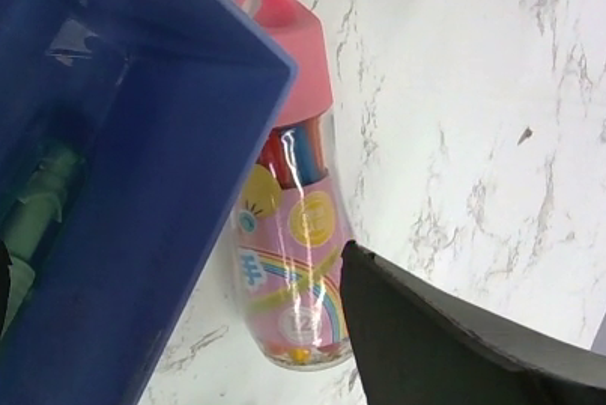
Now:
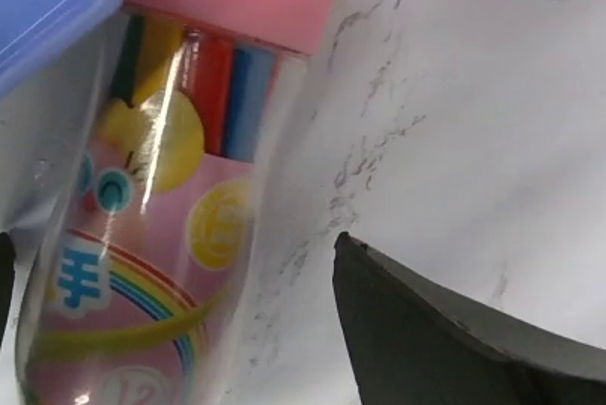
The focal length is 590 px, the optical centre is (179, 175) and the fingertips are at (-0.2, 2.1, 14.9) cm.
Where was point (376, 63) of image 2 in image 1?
[357, 62]
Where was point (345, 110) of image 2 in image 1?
[353, 94]
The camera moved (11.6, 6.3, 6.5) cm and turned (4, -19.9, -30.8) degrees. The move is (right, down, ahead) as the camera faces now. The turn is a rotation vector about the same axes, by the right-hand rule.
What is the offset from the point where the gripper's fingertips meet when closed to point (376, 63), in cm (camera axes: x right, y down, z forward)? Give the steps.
Match in image 1: (357, 62)
Lens distortion: small
Without the rotation = (357, 62) rotated by (-4, 19.9, 30.8) degrees = (637, 273)
Shift in x = 637 - 376 = 261 px
Pixels from centre = 637 - 179 = 458 px
Depth = (focal length * move right - pixels from centre * move ahead) / shift = (590 * 11.6 - 458 * 6.5) / 261 = (6844 - 2977) / 261 = 3867 / 261 = 14.8 cm
Right of the camera = (x - centre x) * depth / focal length = (376 - 179) * 14.8 / 590 = 4.9 cm
Down from the camera = (y - centre y) * depth / focal length = (63 - 175) * 14.8 / 590 = -2.8 cm
From the fingertips = (right, down, depth) - fingertips = (4.9, -2.8, 14.8) - (-0.2, 2.1, 14.9) = (5.1, -4.9, -0.1) cm
Would closing now pinch that exact spot? no
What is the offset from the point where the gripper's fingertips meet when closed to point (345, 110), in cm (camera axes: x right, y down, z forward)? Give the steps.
Match in image 1: (353, 94)
Lens distortion: small
Without the rotation = (353, 94) rotated by (-4, 19.9, 30.8) degrees = (612, 303)
Shift in x = 612 - 345 = 267 px
Pixels from centre = 612 - 179 = 433 px
Depth = (focal length * move right - pixels from centre * move ahead) / shift = (590 * 11.6 - 433 * 6.5) / 267 = (6844 - 2814.5) / 267 = 4029.5 / 267 = 15.1 cm
Right of the camera = (x - centre x) * depth / focal length = (345 - 179) * 15.1 / 590 = 4.2 cm
Down from the camera = (y - centre y) * depth / focal length = (110 - 175) * 15.1 / 590 = -1.7 cm
From the fingertips = (right, down, depth) - fingertips = (4.2, -1.7, 15.1) - (-0.2, 2.1, 14.9) = (4.4, -3.8, 0.2) cm
Would closing now pinch that exact spot? no
